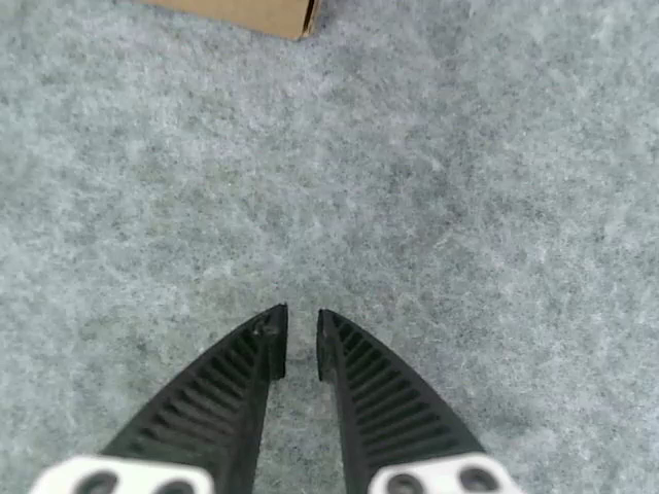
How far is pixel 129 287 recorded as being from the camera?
0.13m

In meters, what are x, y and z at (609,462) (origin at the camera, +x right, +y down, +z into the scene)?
(0.088, 0.070, 0.151)

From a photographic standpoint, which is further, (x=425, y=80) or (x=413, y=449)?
(x=425, y=80)

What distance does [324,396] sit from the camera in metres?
0.14

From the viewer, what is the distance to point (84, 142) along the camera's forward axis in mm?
133

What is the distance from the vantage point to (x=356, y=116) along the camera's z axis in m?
0.14

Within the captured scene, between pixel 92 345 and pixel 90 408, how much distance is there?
1.7 cm

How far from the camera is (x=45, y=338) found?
127 millimetres

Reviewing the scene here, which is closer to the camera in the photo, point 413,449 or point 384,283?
point 413,449

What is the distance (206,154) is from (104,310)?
0.05 m

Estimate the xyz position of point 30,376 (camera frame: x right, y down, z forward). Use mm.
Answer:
(-84, 35, 126)

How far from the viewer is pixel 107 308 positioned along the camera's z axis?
0.13m

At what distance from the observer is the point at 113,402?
129 mm

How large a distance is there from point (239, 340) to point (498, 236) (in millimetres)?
89

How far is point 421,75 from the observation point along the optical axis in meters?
0.15

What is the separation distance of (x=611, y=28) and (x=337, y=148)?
0.11 metres

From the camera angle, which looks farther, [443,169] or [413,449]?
[443,169]

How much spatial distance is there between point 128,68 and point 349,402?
11.3 centimetres

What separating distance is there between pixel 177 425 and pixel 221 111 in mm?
91

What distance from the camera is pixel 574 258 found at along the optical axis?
15.4 cm

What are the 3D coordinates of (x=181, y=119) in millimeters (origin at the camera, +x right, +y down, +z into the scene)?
(-46, -38, 137)
